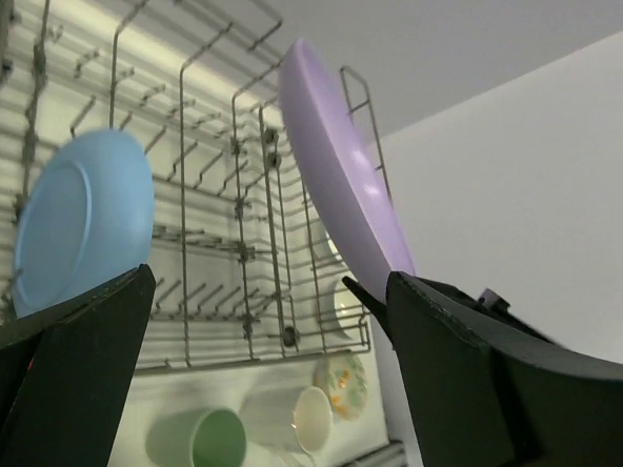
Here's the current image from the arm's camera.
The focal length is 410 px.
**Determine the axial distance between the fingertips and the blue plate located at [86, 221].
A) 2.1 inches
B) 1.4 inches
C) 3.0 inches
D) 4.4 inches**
D

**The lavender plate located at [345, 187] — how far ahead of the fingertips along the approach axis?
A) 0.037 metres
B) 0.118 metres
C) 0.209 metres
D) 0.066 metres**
D

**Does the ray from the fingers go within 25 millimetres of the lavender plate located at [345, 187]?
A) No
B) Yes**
A

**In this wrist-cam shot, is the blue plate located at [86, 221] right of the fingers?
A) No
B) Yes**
A

